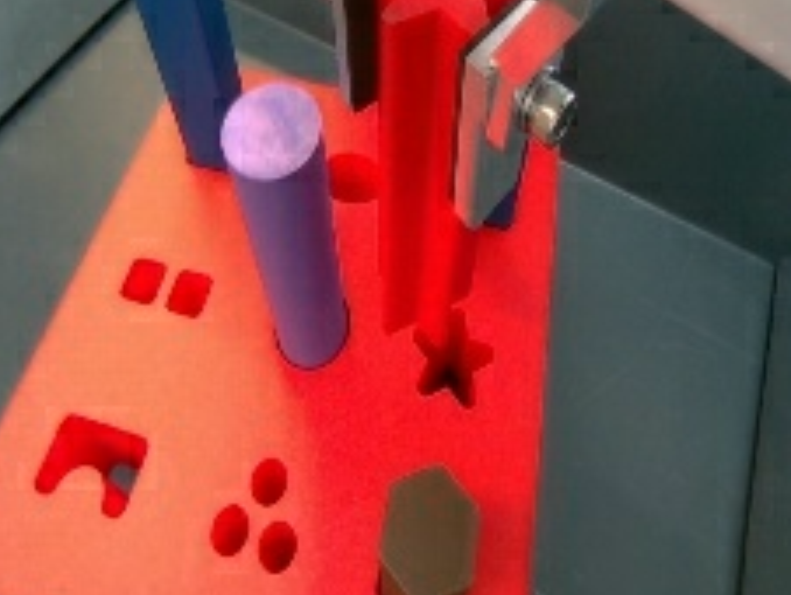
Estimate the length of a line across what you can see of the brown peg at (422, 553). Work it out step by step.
Physical span ≈ 2.9 cm
Opposite edges: (379, 553), (474, 553)
Apparent span = 474 - 379 = 95 px
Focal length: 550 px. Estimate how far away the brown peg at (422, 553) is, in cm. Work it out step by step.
Depth = focal length · physical span / apparent span = 550 · 2.9 / 95 = 16.8 cm
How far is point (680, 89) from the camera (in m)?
0.311
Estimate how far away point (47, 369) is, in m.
0.247
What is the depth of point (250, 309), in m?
0.261
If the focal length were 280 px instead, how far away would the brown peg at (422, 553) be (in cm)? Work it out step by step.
Depth = focal length · physical span / apparent span = 280 · 2.9 / 95 = 8.5 cm
